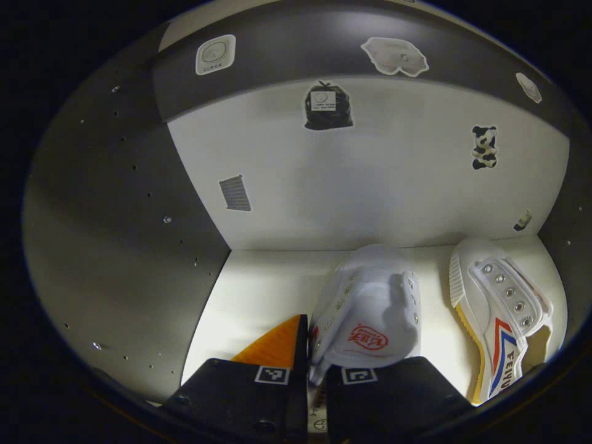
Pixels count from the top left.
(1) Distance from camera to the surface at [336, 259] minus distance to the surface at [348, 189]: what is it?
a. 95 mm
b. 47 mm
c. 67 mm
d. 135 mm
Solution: b. 47 mm
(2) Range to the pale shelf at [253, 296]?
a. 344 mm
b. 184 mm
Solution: b. 184 mm
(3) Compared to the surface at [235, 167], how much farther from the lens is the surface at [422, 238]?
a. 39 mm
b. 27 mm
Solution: b. 27 mm
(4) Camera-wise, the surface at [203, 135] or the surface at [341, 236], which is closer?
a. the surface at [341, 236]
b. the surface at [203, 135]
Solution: b. the surface at [203, 135]
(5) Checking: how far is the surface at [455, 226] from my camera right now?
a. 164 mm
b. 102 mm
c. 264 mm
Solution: a. 164 mm
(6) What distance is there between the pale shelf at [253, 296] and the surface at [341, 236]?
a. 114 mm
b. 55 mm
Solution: a. 114 mm
